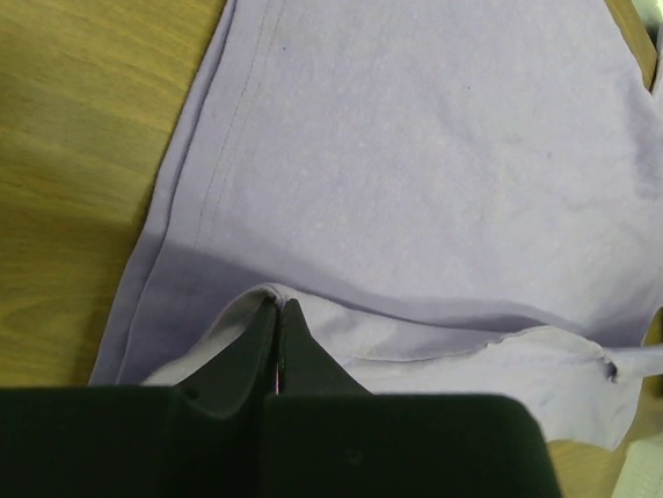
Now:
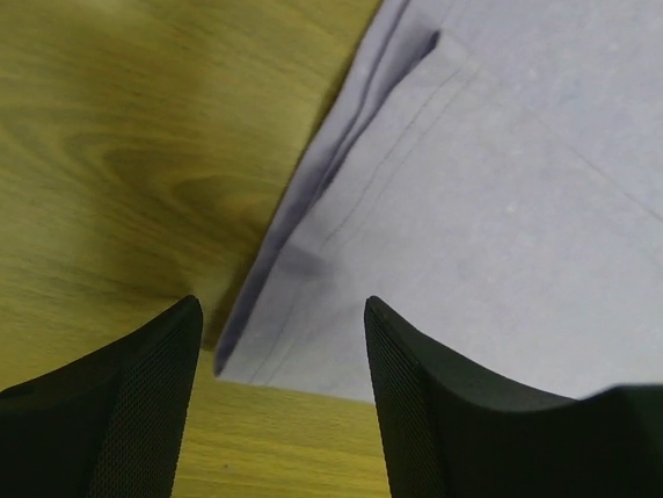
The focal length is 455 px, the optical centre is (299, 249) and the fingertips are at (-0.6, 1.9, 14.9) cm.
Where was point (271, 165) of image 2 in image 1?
[97, 281]
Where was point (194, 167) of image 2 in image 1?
[21, 297]
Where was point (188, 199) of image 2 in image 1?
[21, 325]
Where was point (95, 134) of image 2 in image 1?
out of view
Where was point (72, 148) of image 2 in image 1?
out of view
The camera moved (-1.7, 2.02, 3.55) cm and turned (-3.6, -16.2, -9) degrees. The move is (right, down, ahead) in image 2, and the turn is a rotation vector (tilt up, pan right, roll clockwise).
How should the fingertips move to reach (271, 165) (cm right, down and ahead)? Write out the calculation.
Same point in image 1: (97, 281)
Lens distortion: small
With the camera's turn undone = (97, 281) rotated by (3.6, 16.2, 9) degrees = (237, 231)
Shift in y = 231 − 165 = 66 px
Pixels from centre = 231 − 249 = -18 px
Depth = (focal length × move down − pixels from centre × move ahead) / shift = (455 × 2.02 − (-18) × 3.55) / 66 = (919.1 − (-63.9)) / 66 = 983 / 66 = 14.9 cm
Right of the camera = (x − centre x) × depth / focal length = (271 − 299) × 14.9 / 455 = -0.9 cm
Down from the camera = (y − centre y) × depth / focal length = (165 − 249) × 14.9 / 455 = -2.8 cm
Offset = (right, down, depth) − fingertips = (-0.9, -2.8, 14.9) − (-0.6, 1.9, 14.9) = (-0.3, -4.7, 0.0) cm
Between the fingers? no
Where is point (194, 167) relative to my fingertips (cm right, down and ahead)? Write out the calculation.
Same point in image 1: (21, 297)
Lens distortion: small
With the camera's turn undone = (21, 297) rotated by (3.6, 16.2, 9) degrees = (174, 235)
Shift in y = 235 − 167 = 68 px
Pixels from centre = 235 − 249 = -14 px
Depth = (focal length × move down − pixels from centre × move ahead) / shift = (455 × 2.02 − (-14) × 3.55) / 68 = (919.1 − (-49.7)) / 68 = 968.8 / 68 = 14.2 cm
Right of the camera = (x − centre x) × depth / focal length = (194 − 299) × 14.2 / 455 = -3.3 cm
Down from the camera = (y − centre y) × depth / focal length = (167 − 249) × 14.2 / 455 = -2.6 cm
Offset = (right, down, depth) − fingertips = (-3.3, -2.6, 14.2) − (-0.6, 1.9, 14.9) = (-2.7, -4.5, -0.7) cm
Between the fingers? no
